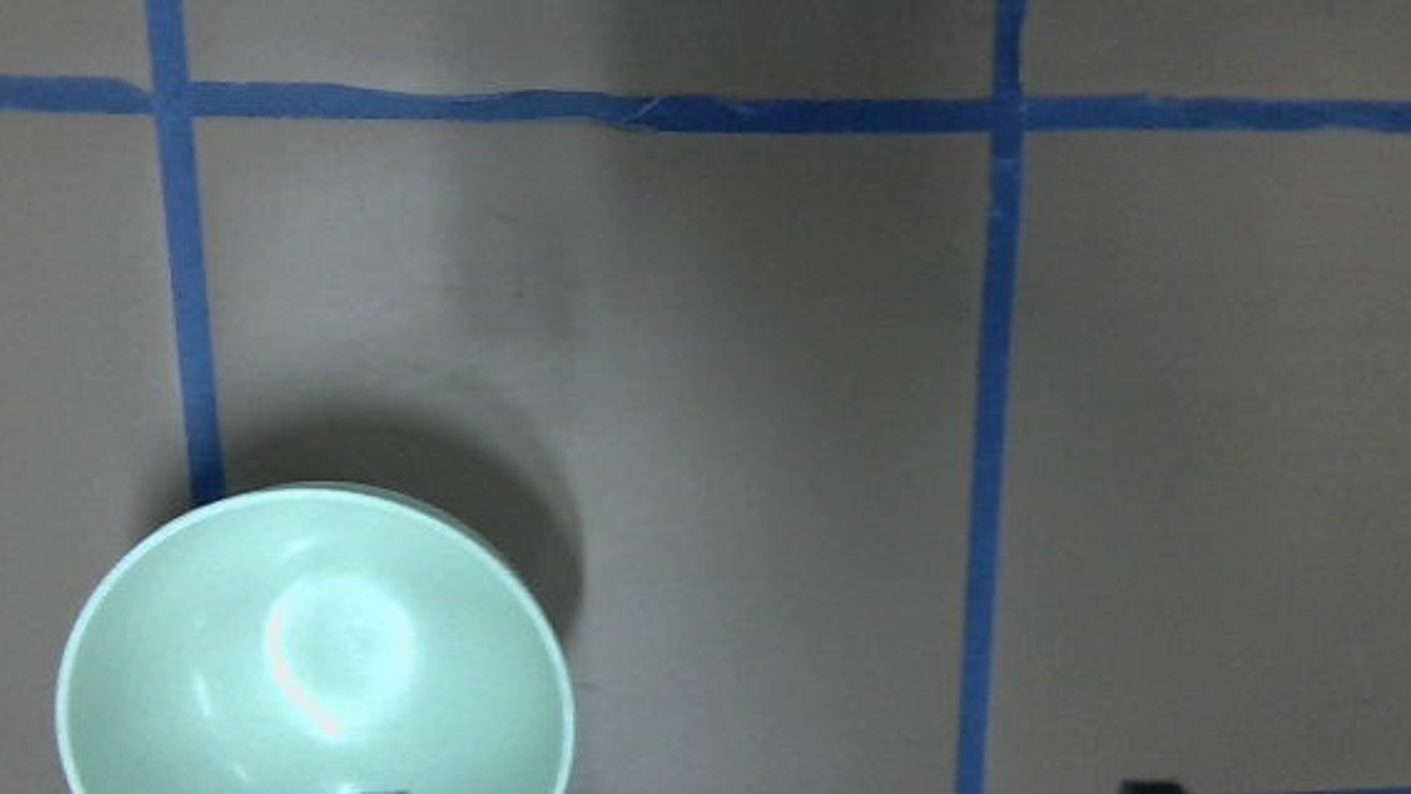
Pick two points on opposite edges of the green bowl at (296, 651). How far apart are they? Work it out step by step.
Actual span ≈ 13.4 cm
Edges: (57, 726), (572, 695)
Span in pixels = √((572 − 57)² + (726 − 695)²) = 516 px
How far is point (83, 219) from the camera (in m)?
0.328
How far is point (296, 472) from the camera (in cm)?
34.9
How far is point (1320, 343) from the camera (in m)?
0.370
